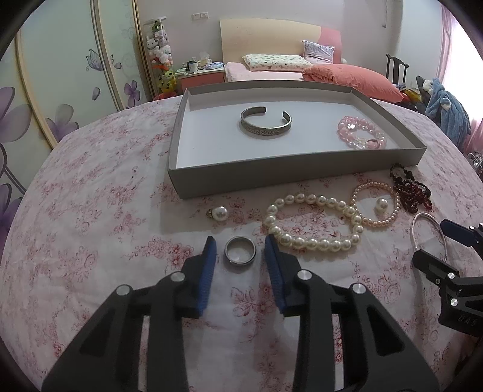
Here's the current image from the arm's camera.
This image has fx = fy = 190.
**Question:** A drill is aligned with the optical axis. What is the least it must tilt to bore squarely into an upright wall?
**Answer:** 52°

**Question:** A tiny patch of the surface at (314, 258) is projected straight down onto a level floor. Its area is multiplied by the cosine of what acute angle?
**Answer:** 0°

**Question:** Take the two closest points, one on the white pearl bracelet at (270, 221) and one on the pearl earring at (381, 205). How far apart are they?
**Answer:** 2.7 centimeters

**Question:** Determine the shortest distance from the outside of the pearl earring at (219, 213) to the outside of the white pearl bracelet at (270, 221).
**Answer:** 2.7 centimeters

